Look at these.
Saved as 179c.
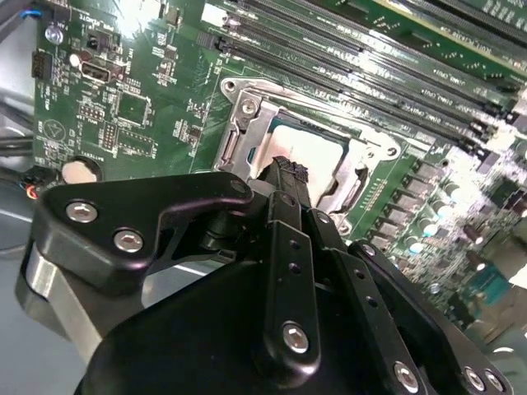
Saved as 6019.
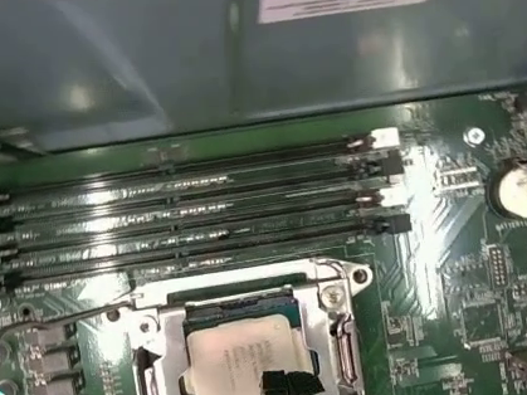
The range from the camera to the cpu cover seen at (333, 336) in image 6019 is 18.4 cm.
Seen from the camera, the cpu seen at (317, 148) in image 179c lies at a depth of 17.2 cm.
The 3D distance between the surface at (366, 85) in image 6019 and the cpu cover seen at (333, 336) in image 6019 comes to 9.0 cm.
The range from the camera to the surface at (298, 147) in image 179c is 17.2 cm.
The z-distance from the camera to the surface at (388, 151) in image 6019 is 17.6 cm.
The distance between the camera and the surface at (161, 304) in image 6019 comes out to 18.4 cm.
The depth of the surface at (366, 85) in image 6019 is 16.1 cm.
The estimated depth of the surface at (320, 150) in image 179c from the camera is 17.3 cm.
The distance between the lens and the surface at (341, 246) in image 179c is 11.2 cm.
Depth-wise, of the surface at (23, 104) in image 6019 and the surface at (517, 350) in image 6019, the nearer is the surface at (23, 104) in image 6019.
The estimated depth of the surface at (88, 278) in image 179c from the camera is 6.6 cm.
